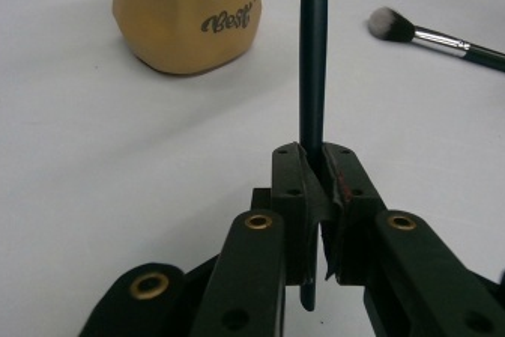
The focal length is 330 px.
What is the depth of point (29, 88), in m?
0.163
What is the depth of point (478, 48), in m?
0.261
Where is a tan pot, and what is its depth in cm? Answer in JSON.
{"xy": [185, 21], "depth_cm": 16.1}
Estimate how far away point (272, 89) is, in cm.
19.9
